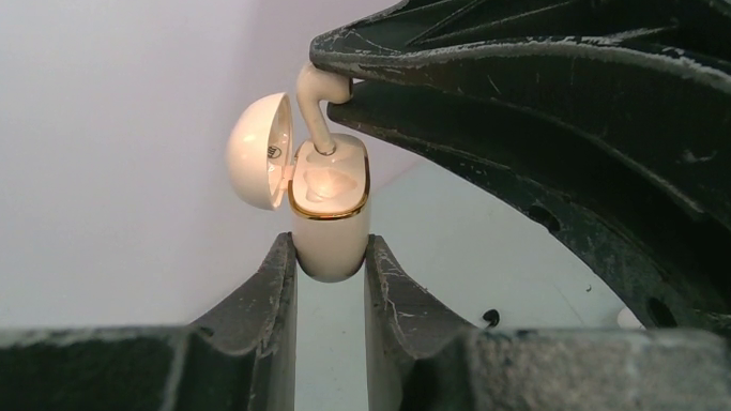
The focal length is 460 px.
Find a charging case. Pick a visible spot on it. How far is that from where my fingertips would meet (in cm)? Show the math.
Where the fingertips would meet: pixel (337, 243), depth ≈ 14.9 cm
Charging case: pixel (323, 181), depth ≈ 12.7 cm
Forward = object depth − fingertip depth = 12.7 − 14.9 = -2.2 cm
Right of the fingertips ≈ -0.3 cm
Down from the fingertips ≈ -2.0 cm
Distance = √(forward² + right² + down²) = √((-2.2)² + (-0.3)² + (-2.0)²) = 3.0 cm
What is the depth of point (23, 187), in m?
0.576
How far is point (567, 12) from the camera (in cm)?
10.8
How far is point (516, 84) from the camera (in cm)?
9.4
